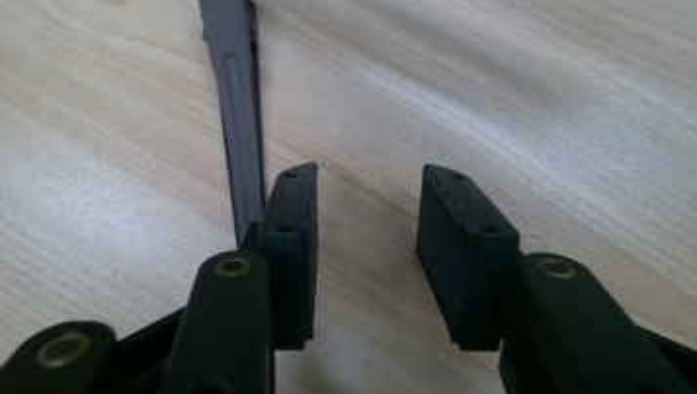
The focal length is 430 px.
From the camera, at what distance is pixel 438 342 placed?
115 mm

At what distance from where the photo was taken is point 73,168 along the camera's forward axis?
4.61 inches

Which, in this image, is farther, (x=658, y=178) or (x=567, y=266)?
(x=658, y=178)

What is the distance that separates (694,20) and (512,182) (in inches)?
2.70

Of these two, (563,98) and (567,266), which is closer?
(567,266)

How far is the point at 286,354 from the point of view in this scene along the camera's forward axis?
0.376ft

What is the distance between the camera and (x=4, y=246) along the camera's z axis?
0.380ft

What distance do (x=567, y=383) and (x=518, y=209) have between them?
6.9 centimetres

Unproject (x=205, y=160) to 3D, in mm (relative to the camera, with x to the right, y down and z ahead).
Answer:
(-40, -10, 117)

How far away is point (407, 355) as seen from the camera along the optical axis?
0.376ft

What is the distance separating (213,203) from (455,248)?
69 millimetres

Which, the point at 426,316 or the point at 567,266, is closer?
the point at 567,266

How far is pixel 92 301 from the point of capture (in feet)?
0.378

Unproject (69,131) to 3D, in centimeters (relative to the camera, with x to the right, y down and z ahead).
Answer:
(-8.0, -1.9, 11.8)

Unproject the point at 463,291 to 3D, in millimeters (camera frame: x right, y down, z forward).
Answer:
(20, 17, 75)

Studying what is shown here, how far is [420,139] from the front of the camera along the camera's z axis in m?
0.118

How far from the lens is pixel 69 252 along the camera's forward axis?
0.116m

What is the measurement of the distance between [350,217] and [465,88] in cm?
4.8

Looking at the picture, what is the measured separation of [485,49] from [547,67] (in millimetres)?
18

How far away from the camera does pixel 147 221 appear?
0.382 feet
